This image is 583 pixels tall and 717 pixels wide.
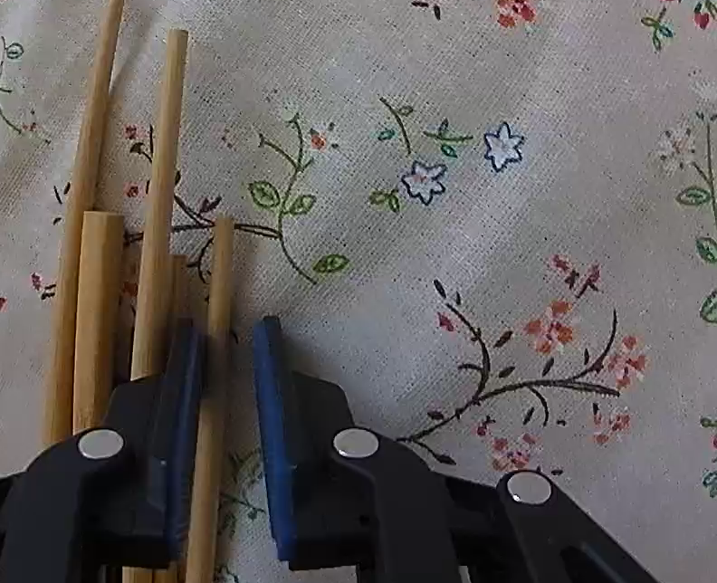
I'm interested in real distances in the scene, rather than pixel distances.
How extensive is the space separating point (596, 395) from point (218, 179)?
9.8cm

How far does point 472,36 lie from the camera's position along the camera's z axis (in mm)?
110

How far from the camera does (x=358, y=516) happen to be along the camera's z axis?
0.253ft

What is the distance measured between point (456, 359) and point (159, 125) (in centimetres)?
8.4

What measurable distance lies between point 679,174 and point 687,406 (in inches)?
2.00

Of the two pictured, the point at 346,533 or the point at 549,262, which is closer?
the point at 346,533

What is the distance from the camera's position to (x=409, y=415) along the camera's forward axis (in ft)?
0.40

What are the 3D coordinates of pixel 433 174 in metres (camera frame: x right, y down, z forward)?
(0.016, -0.024, 0.115)

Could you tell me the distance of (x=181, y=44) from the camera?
0.12 meters

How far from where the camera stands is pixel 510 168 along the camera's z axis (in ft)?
0.37

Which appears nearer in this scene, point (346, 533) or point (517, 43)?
point (346, 533)

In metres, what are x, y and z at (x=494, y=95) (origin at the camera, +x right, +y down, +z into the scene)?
(0.030, -0.040, 0.111)

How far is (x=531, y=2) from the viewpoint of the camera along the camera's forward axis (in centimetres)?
10.7

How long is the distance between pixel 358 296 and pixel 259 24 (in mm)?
66

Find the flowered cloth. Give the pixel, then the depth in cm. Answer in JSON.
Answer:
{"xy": [421, 56], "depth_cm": 11.2}

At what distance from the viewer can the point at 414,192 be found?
116mm

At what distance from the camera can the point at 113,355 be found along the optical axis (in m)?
0.12

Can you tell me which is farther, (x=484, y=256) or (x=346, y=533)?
(x=484, y=256)
